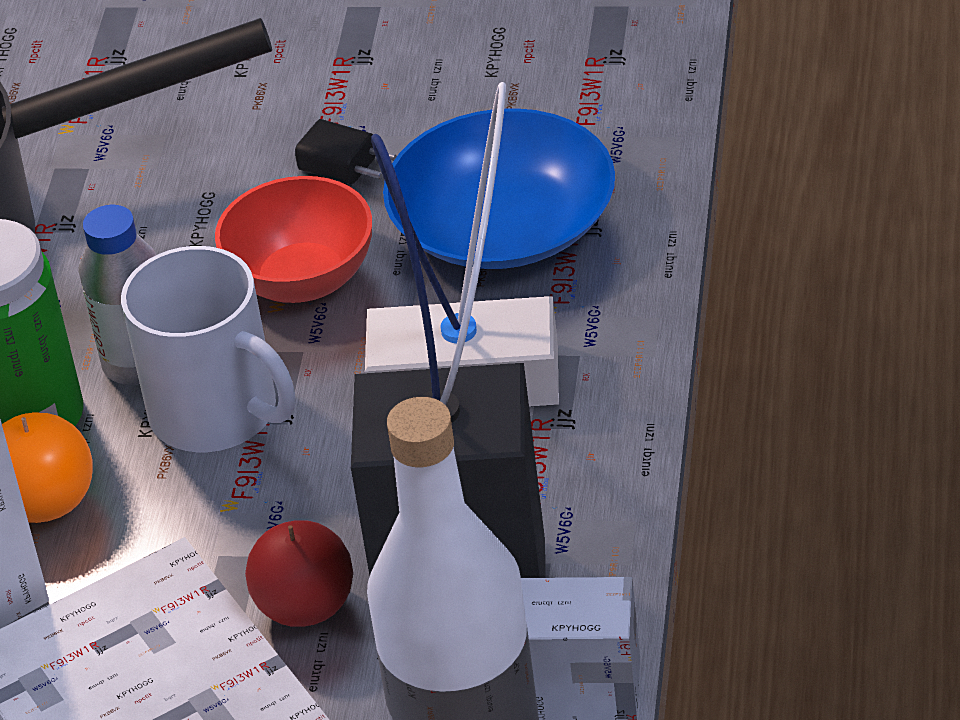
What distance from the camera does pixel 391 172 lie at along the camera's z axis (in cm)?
167.5

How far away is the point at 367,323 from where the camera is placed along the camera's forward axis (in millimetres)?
2023

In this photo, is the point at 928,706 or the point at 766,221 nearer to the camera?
the point at 928,706

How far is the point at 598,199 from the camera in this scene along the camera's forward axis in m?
2.11

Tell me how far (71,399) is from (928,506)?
1258 millimetres

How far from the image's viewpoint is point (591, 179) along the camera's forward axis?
2132mm

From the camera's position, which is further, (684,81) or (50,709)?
(684,81)

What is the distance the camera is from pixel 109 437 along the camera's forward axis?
6.666ft

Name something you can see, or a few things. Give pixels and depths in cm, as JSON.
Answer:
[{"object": "bowl", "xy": [529, 192], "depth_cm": 215.1}, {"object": "mug", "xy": [209, 365], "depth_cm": 196.8}]

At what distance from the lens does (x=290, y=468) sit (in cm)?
199.8

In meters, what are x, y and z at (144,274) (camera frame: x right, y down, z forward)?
(-0.198, -0.050, 2.000)

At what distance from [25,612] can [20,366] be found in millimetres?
147

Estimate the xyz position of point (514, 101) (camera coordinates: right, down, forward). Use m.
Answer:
(0.023, -0.170, 2.224)

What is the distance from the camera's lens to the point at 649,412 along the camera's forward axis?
6.572 ft

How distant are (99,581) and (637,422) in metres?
0.33

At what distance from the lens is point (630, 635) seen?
1.80 metres

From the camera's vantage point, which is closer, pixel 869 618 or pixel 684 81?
pixel 684 81

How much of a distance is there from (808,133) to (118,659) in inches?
68.17
